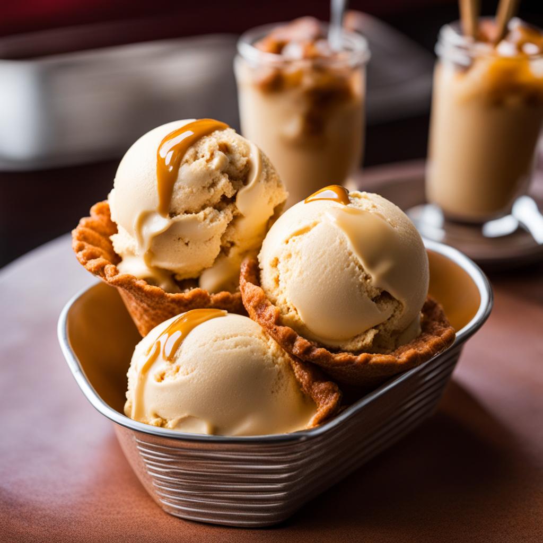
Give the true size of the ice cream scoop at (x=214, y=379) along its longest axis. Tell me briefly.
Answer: 2.6 inches end to end.
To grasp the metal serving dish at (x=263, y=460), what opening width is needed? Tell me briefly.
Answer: 4.0 inches wide.
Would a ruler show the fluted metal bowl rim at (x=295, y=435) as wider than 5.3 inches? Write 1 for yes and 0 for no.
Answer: 0
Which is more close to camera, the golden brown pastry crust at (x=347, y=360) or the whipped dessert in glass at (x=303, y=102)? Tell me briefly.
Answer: The closer one is the golden brown pastry crust.
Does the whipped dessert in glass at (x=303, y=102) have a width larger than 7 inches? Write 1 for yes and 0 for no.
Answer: 0
